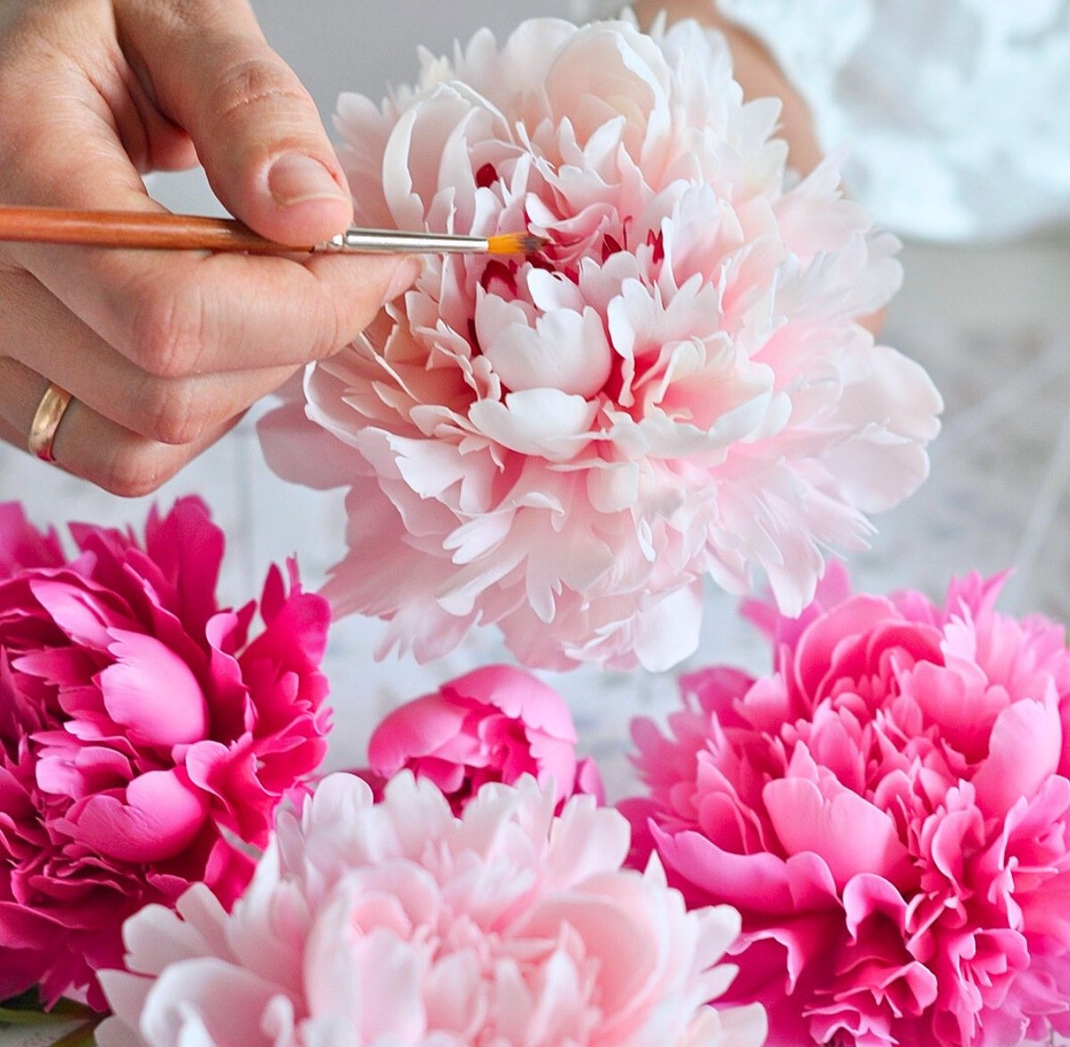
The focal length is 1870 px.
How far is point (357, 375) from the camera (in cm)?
40.4
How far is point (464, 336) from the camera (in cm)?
39.5
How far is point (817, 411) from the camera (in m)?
0.391
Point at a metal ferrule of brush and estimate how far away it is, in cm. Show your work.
Position in the image: (402, 241)
Edge pixels: (316, 245), (486, 243)
Apparent size = √((486 − 316)² + (245 − 243)²) = 170 px
Real size ≈ 3.5 cm
Depth = focal length × real size / apparent size = 1870 × 3.5 / 170 = 38.5 cm
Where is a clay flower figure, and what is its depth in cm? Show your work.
Position in the image: (600, 357)
Edge pixels: (547, 667), (659, 30)
Apparent size = √((659 − 547)² + (667 − 30)²) = 647 px
Real size ≈ 13.6 cm
Depth = focal length × real size / apparent size = 1870 × 13.6 / 647 = 39.3 cm
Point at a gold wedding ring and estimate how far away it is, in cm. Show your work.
Position in the image: (47, 421)
Edge pixels: (37, 456), (58, 385)
Apparent size = √((58 − 37)² + (456 − 385)²) = 74 px
Real size ≈ 1.8 cm
Depth = focal length × real size / apparent size = 1870 × 1.8 / 74 = 45.5 cm
